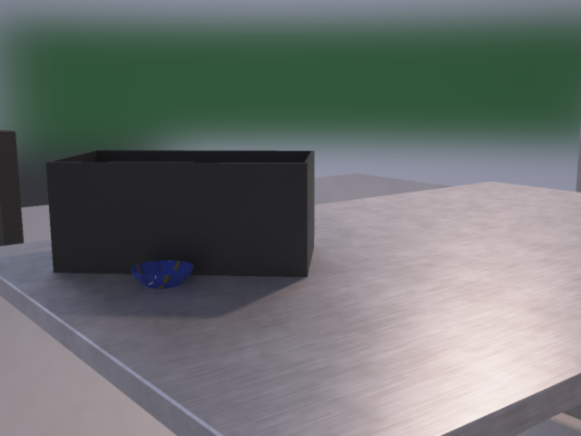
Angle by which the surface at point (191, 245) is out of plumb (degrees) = 0
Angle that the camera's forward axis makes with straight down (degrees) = 80
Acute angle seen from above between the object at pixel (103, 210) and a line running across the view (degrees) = 5
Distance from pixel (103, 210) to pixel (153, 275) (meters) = 0.141
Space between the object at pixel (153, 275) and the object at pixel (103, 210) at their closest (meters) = 0.005
